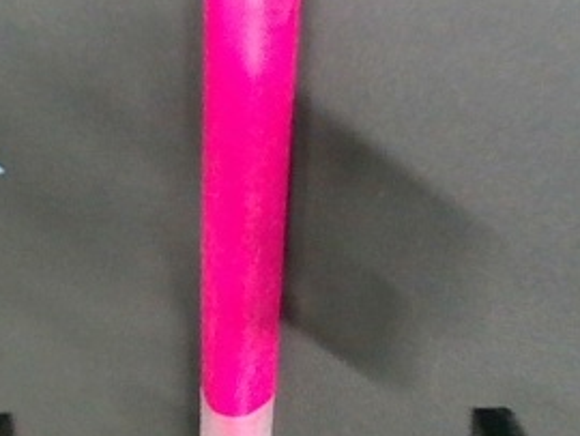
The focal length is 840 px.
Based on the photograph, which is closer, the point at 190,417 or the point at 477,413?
the point at 477,413

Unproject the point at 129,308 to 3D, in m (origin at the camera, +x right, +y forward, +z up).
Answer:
(-0.034, 0.179, -0.019)

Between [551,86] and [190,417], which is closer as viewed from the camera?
[551,86]

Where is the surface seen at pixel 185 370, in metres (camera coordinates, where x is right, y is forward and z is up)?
(-0.023, 0.185, -0.033)

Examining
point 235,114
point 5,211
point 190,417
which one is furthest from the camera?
point 190,417

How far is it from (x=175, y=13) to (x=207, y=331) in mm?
64

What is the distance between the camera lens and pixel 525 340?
0.170 metres

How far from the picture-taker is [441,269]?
165 mm

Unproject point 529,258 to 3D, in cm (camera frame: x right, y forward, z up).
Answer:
(4.6, 16.1, -0.8)

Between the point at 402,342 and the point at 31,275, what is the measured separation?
8.0 centimetres

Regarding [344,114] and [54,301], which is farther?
[54,301]

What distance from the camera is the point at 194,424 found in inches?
7.57

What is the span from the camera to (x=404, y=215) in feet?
0.527

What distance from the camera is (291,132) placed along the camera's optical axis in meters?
0.153

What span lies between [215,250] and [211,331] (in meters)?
0.019

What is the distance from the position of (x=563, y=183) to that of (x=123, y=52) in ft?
0.278

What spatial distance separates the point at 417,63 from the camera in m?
0.146

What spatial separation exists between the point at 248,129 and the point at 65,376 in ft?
0.266

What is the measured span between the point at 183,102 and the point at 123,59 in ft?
0.045

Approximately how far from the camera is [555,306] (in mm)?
166

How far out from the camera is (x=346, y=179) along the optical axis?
159mm

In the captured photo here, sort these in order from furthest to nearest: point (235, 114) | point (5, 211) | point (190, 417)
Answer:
1. point (190, 417)
2. point (5, 211)
3. point (235, 114)

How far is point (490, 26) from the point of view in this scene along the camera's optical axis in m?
0.141
